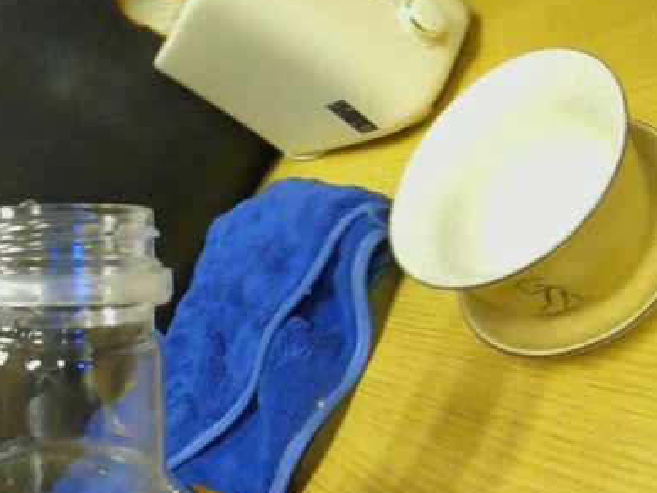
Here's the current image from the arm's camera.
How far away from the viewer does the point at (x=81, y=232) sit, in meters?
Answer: 0.078 meters.
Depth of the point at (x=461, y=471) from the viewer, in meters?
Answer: 0.168 meters.
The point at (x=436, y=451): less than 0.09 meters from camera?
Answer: No.
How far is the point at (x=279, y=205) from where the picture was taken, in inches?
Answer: 13.0 inches.
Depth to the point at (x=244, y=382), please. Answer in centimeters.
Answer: 27.0 centimeters.
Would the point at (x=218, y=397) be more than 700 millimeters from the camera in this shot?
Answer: No.
